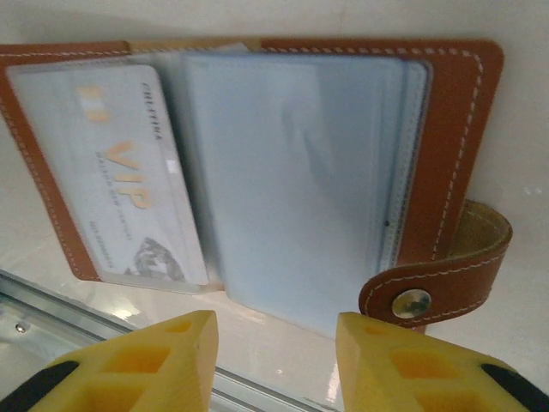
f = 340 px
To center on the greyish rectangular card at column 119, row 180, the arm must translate left.
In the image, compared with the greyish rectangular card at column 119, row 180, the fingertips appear lower.
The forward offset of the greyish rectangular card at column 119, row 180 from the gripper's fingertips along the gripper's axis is 1.8 in.
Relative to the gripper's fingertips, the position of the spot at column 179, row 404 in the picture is lower.
